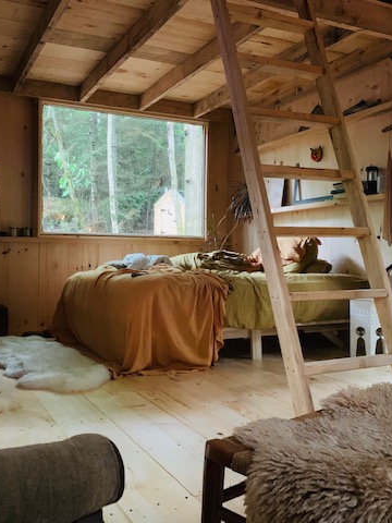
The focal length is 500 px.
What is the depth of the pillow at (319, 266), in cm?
435.9
